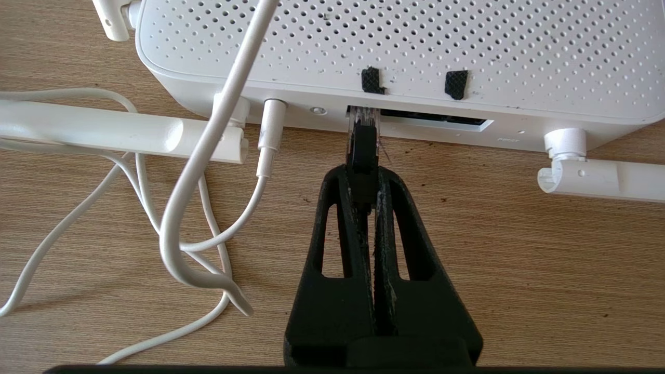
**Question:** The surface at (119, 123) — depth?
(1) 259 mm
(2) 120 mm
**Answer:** 2

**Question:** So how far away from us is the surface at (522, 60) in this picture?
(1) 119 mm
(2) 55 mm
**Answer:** 1

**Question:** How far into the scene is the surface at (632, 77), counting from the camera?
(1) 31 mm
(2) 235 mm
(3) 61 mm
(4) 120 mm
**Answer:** 4

